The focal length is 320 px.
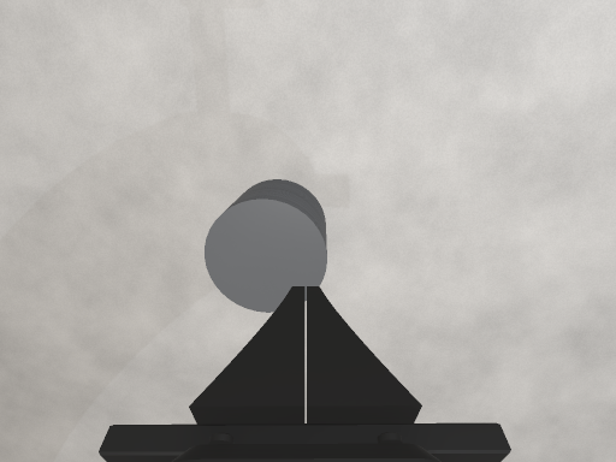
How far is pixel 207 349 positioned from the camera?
0.217 m

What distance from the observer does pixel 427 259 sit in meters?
0.190

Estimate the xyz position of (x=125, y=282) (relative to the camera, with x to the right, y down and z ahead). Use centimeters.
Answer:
(-11.4, 3.2, 20.3)

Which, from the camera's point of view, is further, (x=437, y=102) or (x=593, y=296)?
(x=593, y=296)

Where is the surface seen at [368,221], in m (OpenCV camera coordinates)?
(0.034, -0.005, 0.184)

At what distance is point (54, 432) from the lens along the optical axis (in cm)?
24.9

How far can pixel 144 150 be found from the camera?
0.577 feet

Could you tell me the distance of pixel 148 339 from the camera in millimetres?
217

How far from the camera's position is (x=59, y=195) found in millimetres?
186

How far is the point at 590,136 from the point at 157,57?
0.221 metres

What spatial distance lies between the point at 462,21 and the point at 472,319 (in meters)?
0.164

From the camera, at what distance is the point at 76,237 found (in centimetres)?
19.4

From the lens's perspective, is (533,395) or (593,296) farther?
(533,395)

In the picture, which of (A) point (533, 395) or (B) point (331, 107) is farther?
(A) point (533, 395)

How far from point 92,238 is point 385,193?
0.175 metres

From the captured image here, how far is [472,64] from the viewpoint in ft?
0.512

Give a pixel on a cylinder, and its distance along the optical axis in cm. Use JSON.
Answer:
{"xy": [267, 244], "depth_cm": 14.0}

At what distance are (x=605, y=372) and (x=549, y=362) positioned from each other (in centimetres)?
3.8
